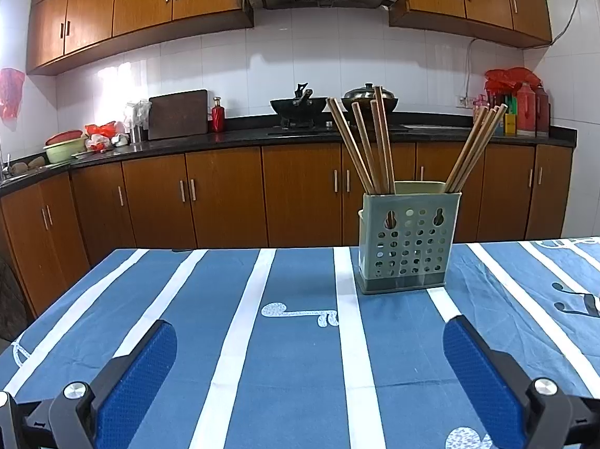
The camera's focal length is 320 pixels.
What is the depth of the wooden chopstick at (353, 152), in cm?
38.0
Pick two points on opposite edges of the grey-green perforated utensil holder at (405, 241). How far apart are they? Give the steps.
Real size ~ 15.7 cm
Opposite edges: (405, 290), (411, 181)
Size in the image = sqrt((411 - 405)**2 + (290 - 181)**2) = 109 px
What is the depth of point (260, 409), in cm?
25.5
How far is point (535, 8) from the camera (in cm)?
138.2
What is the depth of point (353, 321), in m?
0.383
